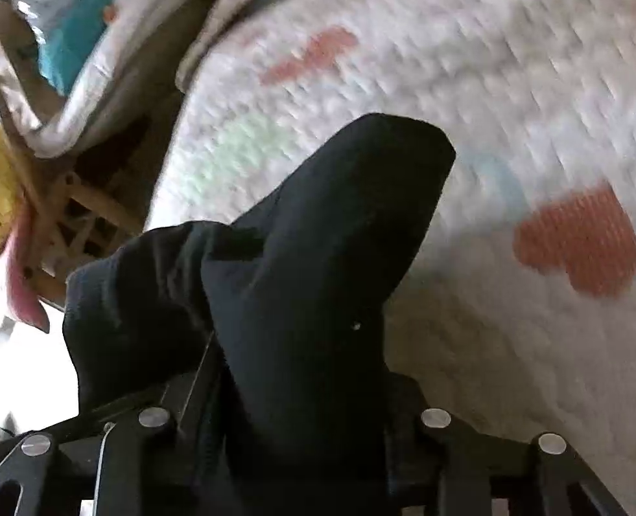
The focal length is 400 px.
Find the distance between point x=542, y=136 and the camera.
It's 18.7 centimeters away.
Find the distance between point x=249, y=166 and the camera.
It's 29.9 centimeters away.
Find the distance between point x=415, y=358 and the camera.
It's 18.3 centimeters away.
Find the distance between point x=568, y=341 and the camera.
It's 14.7 centimeters away.
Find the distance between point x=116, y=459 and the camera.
It's 6.0 centimeters away.
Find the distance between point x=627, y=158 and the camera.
It's 15.4 centimeters away.
